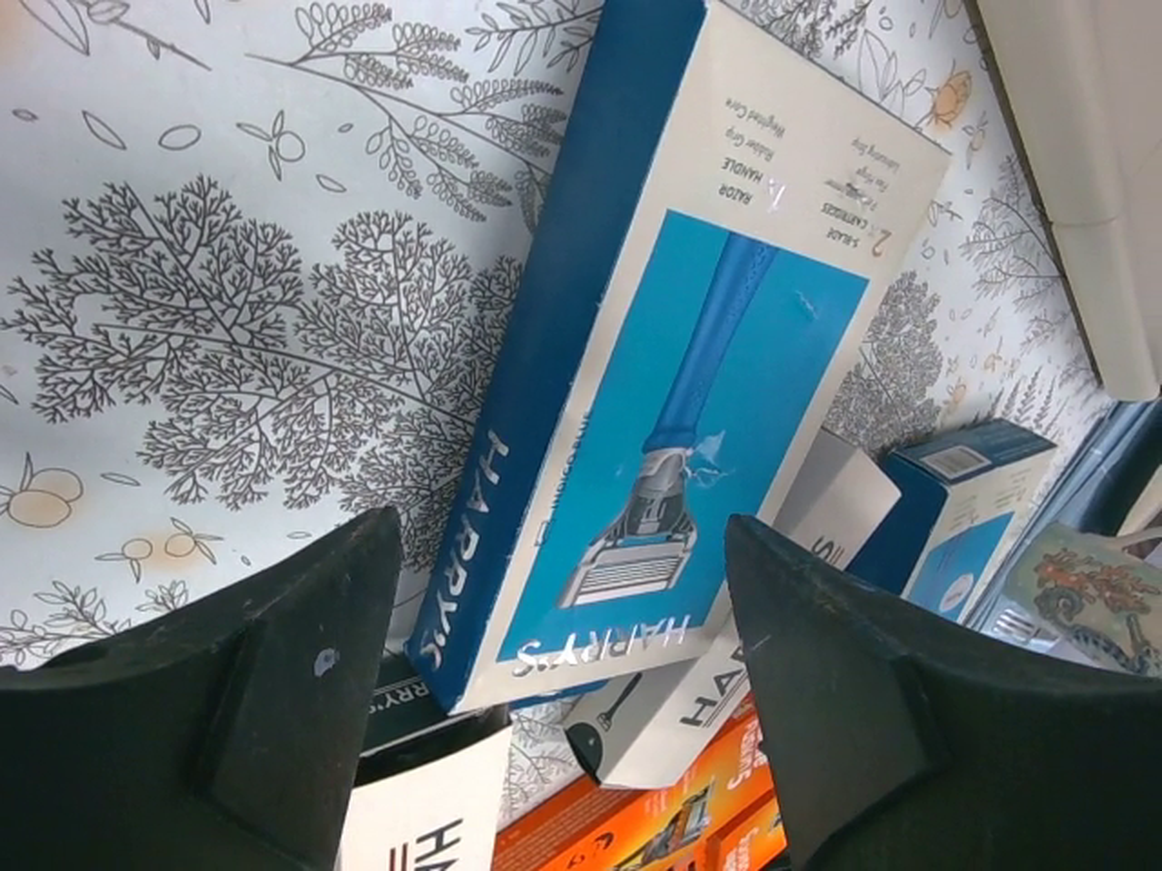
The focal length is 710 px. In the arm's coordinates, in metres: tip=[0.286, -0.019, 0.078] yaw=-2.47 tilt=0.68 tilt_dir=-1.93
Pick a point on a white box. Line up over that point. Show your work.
White box: pixel (640, 730)
Going straight down, the gripper lands at: (433, 410)
Offset right in the picture ≈ 0.059 m
Offset up in the picture ≈ -0.146 m
Picture right, in the arm's axes = (cos(yaw), sin(yaw)) = (cos(-2.47), sin(-2.47)) = (-0.783, -0.622)
Picture up, in the arm's axes = (-sin(yaw), cos(yaw)) = (0.622, -0.783)
Move = offset right × picture right + offset up × picture up = 0.059 × (-0.783, -0.622) + (-0.146) × (0.622, -0.783) = (-0.137, 0.078) m
Goal = tip + move = (0.286, -0.019) + (-0.137, 0.078) = (0.149, 0.059) m
Distance to move = √((-0.137)² + 0.078²) = 0.158 m
Lined up already (within 0.02 m)? 0.158 ≥ 0.02, so no
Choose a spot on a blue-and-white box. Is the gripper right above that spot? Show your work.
Blue-and-white box: pixel (736, 207)
Going straight down, the gripper lands at: (433, 410)
Offset right in the picture ≈ 0.066 m
Offset up in the picture ≈ 0.052 m
Picture right, in the arm's axes = (cos(yaw), sin(yaw)) = (cos(-2.47), sin(-2.47)) = (-0.783, -0.622)
Picture up, in the arm's axes = (-sin(yaw), cos(yaw)) = (0.622, -0.783)
Move = offset right × picture right + offset up × picture up = 0.066 × (-0.783, -0.622) + 0.052 × (0.622, -0.783) = (-0.019, -0.082) m
Goal = tip + move = (0.286, -0.019) + (-0.019, -0.082) = (0.267, -0.101) m
Distance to move = √((-0.019)² + (-0.082)²) = 0.084 m
Lined up (within 0.02 m)? 0.084 ≥ 0.02, so no
